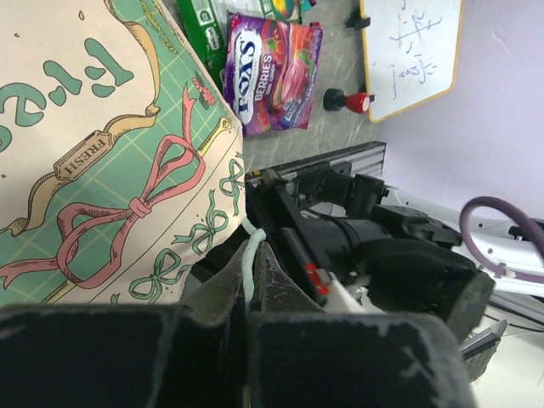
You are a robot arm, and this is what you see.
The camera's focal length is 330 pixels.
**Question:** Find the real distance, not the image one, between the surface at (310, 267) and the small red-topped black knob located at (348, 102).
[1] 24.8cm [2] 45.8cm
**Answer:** 2

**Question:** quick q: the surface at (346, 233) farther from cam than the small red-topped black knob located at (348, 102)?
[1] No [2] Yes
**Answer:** 1

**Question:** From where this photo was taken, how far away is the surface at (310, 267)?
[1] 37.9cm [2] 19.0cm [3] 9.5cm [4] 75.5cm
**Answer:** 2

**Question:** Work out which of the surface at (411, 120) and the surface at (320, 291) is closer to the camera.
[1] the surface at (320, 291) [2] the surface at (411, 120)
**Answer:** 1

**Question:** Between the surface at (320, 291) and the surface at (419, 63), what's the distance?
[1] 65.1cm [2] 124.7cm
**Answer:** 1

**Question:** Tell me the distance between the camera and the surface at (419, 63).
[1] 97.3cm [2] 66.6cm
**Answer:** 2

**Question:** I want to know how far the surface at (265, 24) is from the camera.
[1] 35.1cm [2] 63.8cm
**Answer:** 1

